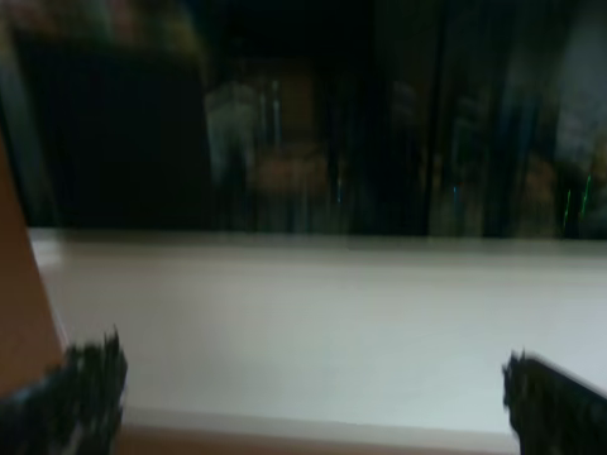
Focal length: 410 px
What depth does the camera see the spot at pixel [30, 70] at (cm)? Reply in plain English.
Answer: Seen from the camera, the spot at pixel [30, 70] lies at a depth of 73.5 cm.
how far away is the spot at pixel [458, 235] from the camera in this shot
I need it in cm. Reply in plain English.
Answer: From the viewpoint of this photo, the spot at pixel [458, 235] is 72.1 cm away.
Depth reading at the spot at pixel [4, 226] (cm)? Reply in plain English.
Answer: The z-distance from the camera to the spot at pixel [4, 226] is 70.7 cm.
